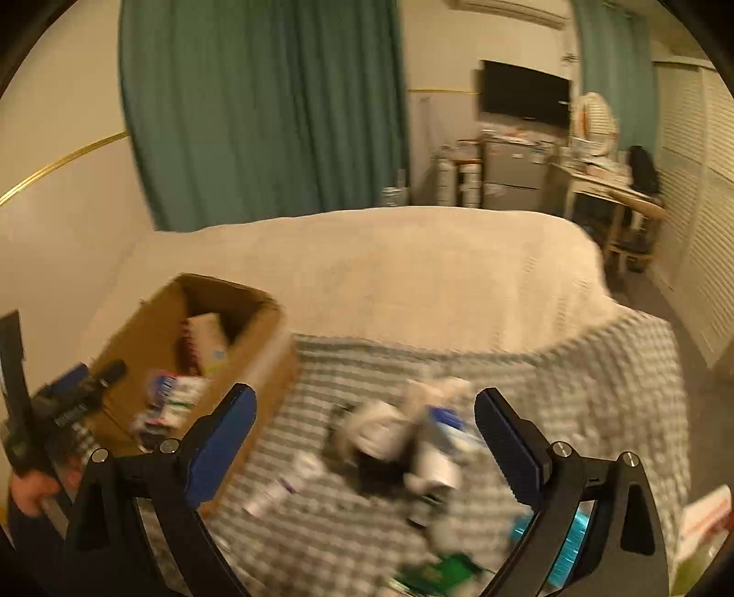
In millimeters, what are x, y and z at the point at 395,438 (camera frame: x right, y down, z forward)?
(31, 141, 283)

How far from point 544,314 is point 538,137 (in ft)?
6.301

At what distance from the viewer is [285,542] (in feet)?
0.651

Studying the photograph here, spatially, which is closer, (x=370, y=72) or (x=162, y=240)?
(x=162, y=240)

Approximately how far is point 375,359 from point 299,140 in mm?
2208

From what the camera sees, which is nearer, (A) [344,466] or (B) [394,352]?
(A) [344,466]

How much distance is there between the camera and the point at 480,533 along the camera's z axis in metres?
0.190

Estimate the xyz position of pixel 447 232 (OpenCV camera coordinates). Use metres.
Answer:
(0.160, -0.150, 0.532)

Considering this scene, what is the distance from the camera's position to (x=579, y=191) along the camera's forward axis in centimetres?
134.6

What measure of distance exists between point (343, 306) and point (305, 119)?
2.118m

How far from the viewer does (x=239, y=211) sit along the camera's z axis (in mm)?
1410

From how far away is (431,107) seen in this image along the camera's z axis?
1.639m

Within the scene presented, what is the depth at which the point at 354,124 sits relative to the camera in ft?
6.115

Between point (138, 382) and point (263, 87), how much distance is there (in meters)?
1.925

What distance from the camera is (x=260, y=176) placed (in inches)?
61.57

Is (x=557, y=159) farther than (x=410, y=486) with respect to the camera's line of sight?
Yes

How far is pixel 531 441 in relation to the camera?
72 mm

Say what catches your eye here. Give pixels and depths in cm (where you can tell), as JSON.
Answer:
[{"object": "dark screen", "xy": [523, 92], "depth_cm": 132.4}, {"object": "desk", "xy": [610, 184]}, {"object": "green packet", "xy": [436, 570]}, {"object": "cream cover", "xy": [390, 267], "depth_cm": 48.9}, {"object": "box", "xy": [152, 322], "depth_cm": 34.9}]
